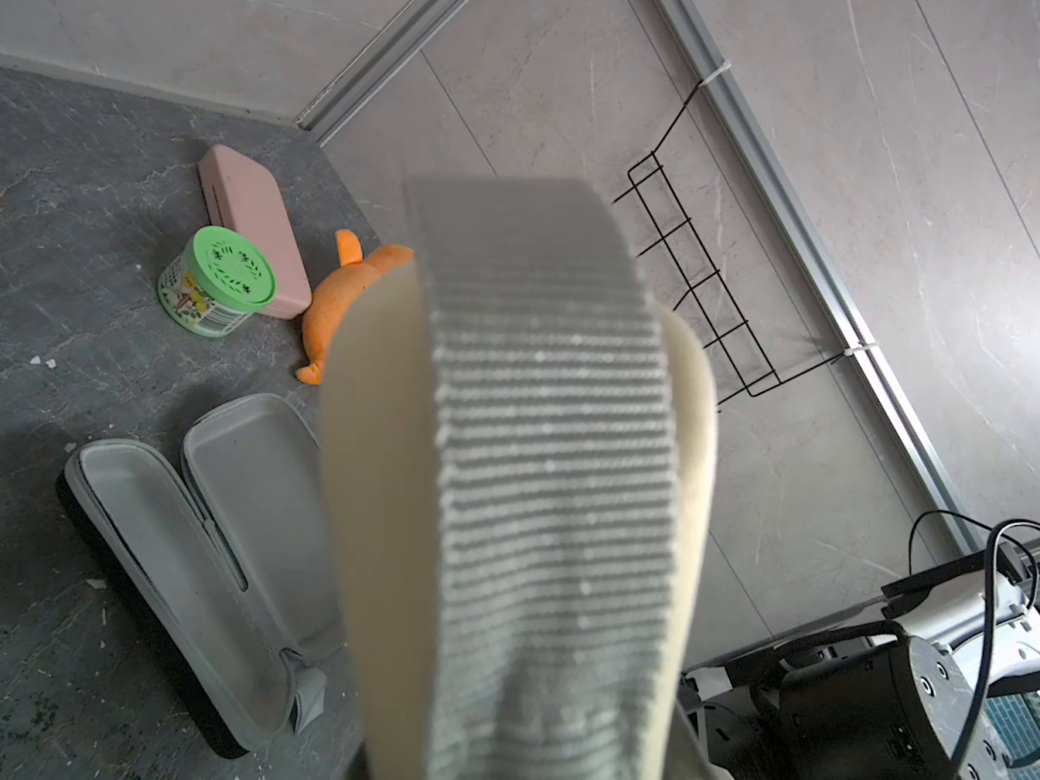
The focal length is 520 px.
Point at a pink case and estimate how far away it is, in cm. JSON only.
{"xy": [243, 195], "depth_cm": 48.6}
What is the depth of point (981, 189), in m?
0.61
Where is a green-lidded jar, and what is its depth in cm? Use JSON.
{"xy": [216, 285], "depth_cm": 38.2}
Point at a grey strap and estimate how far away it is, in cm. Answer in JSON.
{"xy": [557, 452], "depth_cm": 5.1}
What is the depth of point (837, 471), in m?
0.74
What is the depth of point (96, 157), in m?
0.41
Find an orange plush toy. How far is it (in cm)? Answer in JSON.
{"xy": [340, 288], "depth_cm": 51.7}
